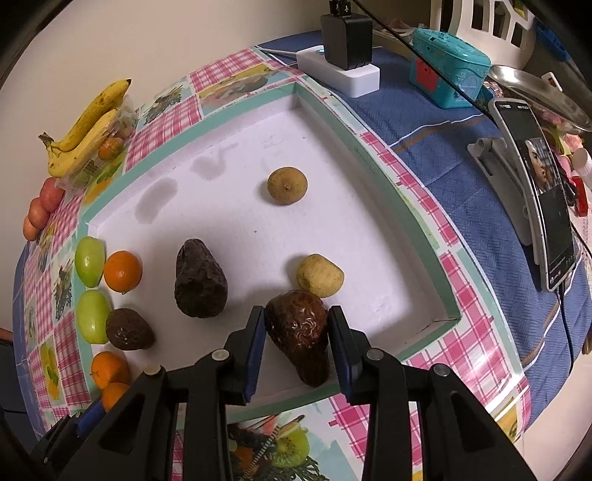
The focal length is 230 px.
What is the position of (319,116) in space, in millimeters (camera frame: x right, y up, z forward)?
(20, 116, 165)

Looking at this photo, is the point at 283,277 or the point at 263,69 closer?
the point at 283,277

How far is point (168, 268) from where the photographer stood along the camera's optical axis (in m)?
0.161

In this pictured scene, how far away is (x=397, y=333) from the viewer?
0.396ft

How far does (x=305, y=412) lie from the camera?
11.5 centimetres

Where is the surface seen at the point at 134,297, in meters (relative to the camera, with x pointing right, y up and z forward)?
(-0.140, -0.038, 0.159)

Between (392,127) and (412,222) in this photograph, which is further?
(392,127)

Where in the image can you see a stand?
(507, 192)

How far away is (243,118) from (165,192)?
10.4 centimetres

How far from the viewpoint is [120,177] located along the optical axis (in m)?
0.178

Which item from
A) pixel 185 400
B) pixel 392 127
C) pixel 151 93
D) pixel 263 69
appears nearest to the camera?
pixel 185 400

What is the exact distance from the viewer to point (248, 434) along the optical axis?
115 millimetres

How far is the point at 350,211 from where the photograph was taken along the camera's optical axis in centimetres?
14.9

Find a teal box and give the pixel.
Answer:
[450, 67]

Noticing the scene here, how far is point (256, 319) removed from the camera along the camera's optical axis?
10.0 cm

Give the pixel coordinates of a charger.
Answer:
(347,40)

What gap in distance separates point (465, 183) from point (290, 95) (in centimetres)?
17.6

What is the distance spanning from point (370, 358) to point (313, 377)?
39 mm

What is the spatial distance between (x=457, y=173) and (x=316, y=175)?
0.121 metres

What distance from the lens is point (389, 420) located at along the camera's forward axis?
1.81 inches

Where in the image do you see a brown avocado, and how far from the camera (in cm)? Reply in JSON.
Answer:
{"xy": [300, 333], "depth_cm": 9.7}

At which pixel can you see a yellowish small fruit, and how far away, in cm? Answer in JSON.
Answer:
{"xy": [320, 276], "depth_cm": 11.8}
